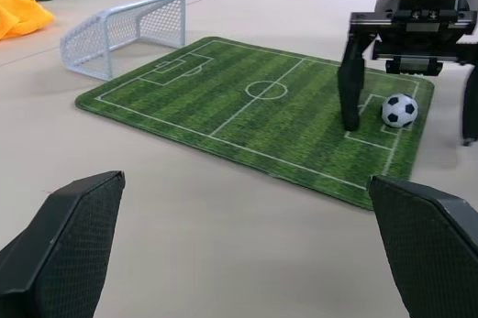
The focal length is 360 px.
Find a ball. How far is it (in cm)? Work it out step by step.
Pixel: (399, 107)
Edges: (382, 110), (417, 110)
Size in pixels = 417 - 382 = 35 px
Physical size ≈ 2.2 cm
Depth = focal length × physical size / size in pixels = 360 × 2.2 / 35 = 22.6 cm
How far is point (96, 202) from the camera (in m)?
0.081
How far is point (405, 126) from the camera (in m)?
0.243
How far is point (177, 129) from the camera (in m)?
0.238
